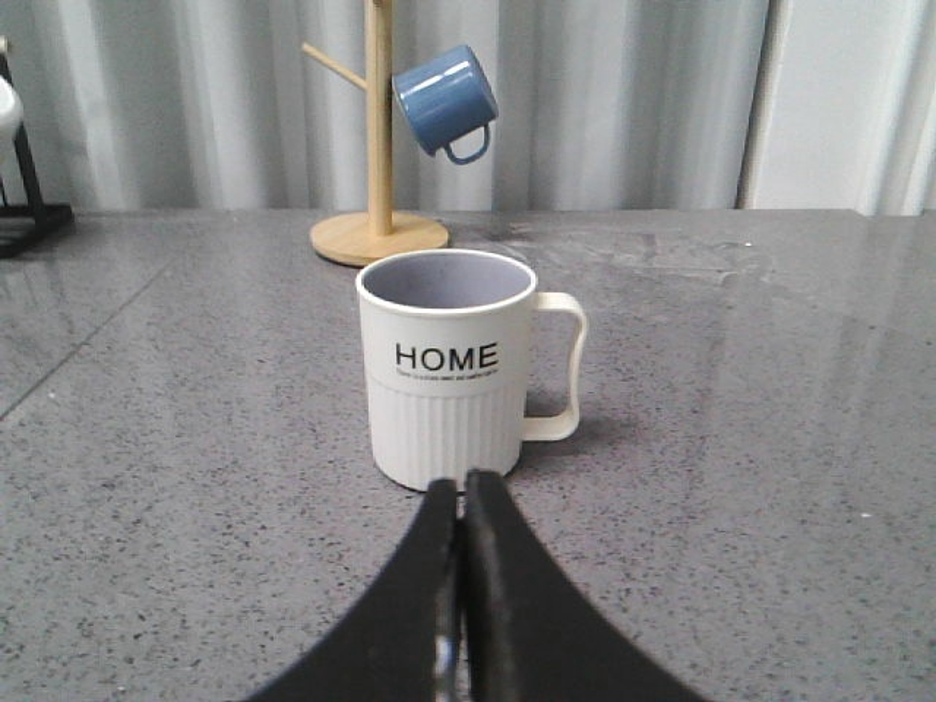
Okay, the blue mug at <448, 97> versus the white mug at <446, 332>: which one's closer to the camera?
The white mug.
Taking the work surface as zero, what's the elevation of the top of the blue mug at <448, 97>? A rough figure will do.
160 millimeters.
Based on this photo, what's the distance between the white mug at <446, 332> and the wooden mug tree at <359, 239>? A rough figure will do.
361 millimeters.
